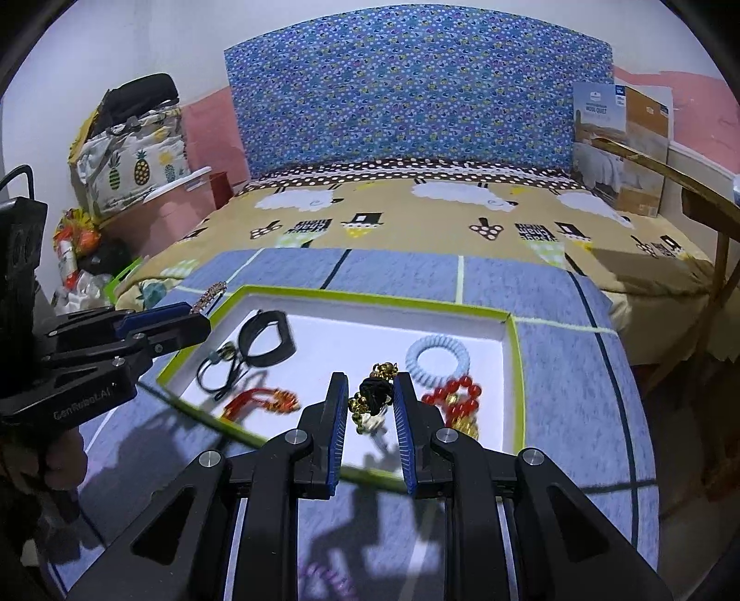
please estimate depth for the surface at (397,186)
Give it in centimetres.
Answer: 92.9 cm
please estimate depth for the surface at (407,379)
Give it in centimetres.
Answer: 11.3 cm
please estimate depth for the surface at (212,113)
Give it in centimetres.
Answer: 111.0 cm
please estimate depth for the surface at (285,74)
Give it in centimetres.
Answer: 97.7 cm
